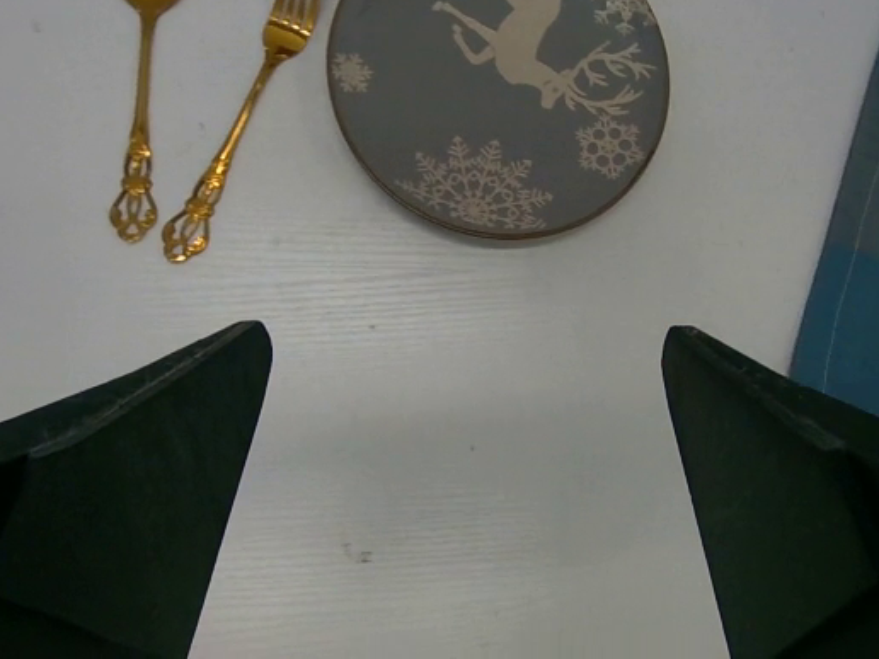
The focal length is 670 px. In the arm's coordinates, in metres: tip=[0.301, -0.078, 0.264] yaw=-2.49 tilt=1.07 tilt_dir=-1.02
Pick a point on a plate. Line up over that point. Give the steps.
Plate: at (498, 72)
Spot straight below the gripper: (406, 361)
Offset right in the image: about 0.052 m
Offset up in the image: about 0.180 m
Image right, in the arm's axes = (cos(yaw), sin(yaw)) = (cos(-2.49), sin(-2.49)) = (-0.795, -0.606)
Image up, in the arm's axes = (-sin(yaw), cos(yaw)) = (0.606, -0.795)
Move = offset right * image right + offset up * image up = 0.052 * (-0.795, -0.606) + 0.180 * (0.606, -0.795) = (0.068, -0.175) m
Target = tip + move = (0.301, -0.078) + (0.068, -0.175) = (0.369, -0.253) m
Distance to move = sqrt(0.068^2 + (-0.175)^2) = 0.188 m
Lined up before moving (within 0.02 m)? 0.188 >= 0.02, so no
